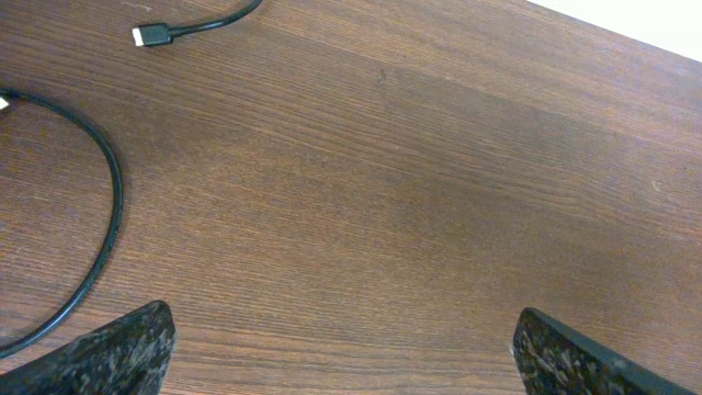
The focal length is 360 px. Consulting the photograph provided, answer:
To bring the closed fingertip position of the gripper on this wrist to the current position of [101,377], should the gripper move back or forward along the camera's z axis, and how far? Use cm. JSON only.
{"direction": "back", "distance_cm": 2.8}

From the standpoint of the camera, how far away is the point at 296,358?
231 mm

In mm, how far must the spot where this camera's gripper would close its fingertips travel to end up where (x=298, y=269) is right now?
159

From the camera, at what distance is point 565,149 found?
344mm

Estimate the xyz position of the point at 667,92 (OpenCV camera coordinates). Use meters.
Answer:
(0.367, -0.123, 0.410)

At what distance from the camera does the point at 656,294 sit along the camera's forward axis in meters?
0.315

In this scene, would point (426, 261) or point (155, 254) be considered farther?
point (426, 261)

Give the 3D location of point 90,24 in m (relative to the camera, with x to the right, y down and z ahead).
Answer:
(-0.202, -0.134, 0.272)

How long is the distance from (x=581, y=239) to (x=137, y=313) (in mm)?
345

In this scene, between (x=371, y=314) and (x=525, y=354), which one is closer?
(x=525, y=354)

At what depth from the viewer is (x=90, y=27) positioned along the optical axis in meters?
0.271

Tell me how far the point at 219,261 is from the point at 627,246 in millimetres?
353

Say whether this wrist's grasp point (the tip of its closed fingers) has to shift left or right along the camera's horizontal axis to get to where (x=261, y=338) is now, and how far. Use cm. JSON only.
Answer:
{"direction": "left", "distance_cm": 5.8}

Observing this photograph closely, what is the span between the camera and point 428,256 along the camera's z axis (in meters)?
0.275

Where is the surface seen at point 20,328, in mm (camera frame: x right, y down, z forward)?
(-190, 75, 202)

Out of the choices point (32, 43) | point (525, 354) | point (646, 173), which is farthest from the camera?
point (646, 173)

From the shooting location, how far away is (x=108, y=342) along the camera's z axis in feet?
0.225

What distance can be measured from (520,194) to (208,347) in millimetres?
273

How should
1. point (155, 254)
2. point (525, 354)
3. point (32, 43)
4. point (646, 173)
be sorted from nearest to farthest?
point (525, 354) < point (155, 254) < point (32, 43) < point (646, 173)

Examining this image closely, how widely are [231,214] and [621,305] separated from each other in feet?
1.081

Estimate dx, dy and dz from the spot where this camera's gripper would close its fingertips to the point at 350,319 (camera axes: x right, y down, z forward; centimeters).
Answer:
(0.0, 5.0, 15.1)

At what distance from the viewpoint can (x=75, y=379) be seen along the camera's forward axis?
6.0cm

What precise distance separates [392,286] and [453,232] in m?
0.070

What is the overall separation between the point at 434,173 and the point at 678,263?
0.253 metres

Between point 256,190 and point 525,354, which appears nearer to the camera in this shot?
point 525,354

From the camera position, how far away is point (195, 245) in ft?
0.782

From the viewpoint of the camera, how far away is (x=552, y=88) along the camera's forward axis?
36.8cm
